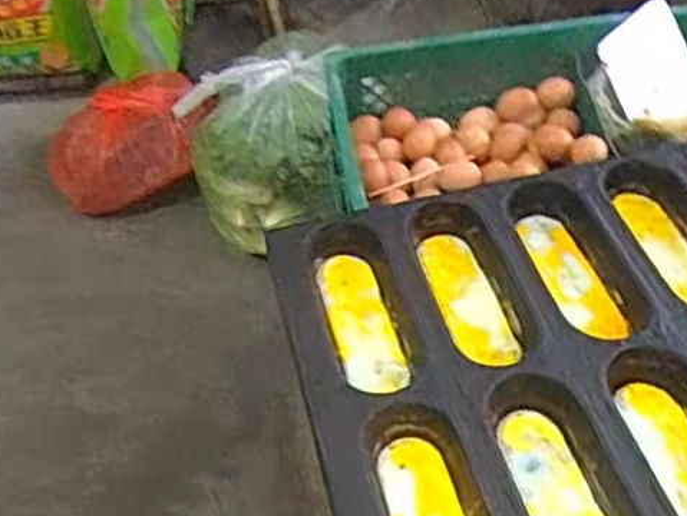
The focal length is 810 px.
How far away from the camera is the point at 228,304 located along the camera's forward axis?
1713 millimetres

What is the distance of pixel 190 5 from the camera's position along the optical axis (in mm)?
1958

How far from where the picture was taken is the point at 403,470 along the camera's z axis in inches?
24.22

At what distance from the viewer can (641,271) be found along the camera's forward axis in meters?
0.73

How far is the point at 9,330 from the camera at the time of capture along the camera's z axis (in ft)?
5.56

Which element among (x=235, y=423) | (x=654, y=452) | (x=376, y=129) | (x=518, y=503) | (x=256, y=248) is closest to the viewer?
(x=518, y=503)

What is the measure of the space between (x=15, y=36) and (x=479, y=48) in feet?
3.97

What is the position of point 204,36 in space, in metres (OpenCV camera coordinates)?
(-0.372, -0.593, 2.142)

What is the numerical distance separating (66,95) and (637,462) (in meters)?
1.80

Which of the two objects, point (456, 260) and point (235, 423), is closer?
point (456, 260)

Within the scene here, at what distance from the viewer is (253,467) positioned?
4.741 ft

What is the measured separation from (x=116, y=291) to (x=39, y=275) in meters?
0.20

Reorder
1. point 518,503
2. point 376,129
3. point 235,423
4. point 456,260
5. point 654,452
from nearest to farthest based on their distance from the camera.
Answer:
point 518,503, point 654,452, point 456,260, point 376,129, point 235,423

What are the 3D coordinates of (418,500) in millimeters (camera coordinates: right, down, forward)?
(55, 178, 603)

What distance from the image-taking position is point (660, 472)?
1.989ft

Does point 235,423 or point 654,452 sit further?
point 235,423

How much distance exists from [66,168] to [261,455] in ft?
2.60

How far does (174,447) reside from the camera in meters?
1.50

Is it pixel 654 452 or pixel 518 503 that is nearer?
pixel 518 503

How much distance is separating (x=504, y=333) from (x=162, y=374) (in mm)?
1051

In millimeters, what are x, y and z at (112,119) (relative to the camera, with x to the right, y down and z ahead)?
(-492, -295, 1704)

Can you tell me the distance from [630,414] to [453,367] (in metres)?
0.14

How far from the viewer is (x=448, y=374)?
0.63m
